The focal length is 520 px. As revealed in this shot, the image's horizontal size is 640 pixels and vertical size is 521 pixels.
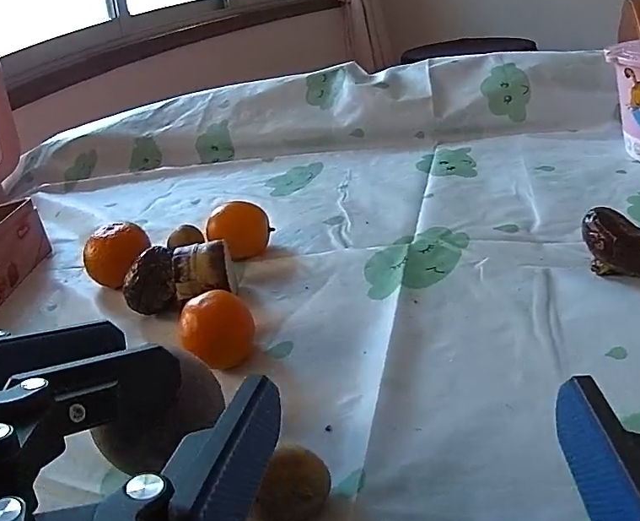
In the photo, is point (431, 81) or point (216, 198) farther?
point (431, 81)

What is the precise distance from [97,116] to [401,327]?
149.5cm

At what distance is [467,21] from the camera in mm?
2322

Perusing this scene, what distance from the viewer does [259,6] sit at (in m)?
1.979

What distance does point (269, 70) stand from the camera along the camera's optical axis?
2039 mm

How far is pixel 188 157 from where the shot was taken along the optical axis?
52.8 centimetres

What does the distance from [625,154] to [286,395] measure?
31.7 centimetres

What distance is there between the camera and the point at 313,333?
0.771ft

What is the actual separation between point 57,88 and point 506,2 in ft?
6.632

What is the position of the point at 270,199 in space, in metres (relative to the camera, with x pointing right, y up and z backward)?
(-0.039, 0.046, -0.394)

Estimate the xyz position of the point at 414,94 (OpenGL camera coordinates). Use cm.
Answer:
(8.3, 15.1, -45.1)

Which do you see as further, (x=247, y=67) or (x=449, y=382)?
(x=247, y=67)

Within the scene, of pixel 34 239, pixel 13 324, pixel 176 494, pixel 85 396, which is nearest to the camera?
pixel 176 494

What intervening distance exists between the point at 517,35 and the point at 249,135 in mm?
2234

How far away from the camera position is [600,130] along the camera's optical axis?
1.254 ft

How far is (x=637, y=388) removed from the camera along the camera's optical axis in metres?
0.157

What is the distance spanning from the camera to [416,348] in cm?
20.9

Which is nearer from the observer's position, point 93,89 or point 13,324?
point 13,324

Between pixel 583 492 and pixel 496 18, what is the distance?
2.614m

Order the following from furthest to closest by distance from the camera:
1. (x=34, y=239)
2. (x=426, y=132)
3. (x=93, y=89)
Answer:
(x=93, y=89) → (x=426, y=132) → (x=34, y=239)

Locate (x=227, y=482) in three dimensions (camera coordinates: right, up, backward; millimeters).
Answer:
(-19, -41, -91)

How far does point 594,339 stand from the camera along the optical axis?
0.610 feet

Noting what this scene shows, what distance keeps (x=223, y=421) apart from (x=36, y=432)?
0.047m
